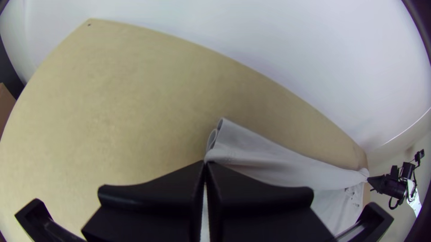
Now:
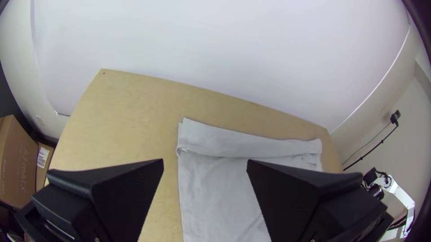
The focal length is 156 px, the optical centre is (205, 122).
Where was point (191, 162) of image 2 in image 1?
hidden
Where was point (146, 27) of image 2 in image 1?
out of view
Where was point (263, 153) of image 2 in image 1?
[325, 197]
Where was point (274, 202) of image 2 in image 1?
on the gripper
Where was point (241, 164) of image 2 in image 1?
hidden
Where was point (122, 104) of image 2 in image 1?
[97, 81]
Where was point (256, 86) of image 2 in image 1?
[329, 88]
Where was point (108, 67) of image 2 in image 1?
[98, 16]
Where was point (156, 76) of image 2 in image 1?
[178, 35]
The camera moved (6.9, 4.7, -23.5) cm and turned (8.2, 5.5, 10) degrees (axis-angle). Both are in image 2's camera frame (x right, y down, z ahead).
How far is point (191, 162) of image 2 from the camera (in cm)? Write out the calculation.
Same point in image 1: hidden, so can't triangulate
Depth by eye ≈ 35.9 cm
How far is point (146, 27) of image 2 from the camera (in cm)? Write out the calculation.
Same point in image 1: out of view, so can't triangulate
Depth by eye ≈ 35.6 cm
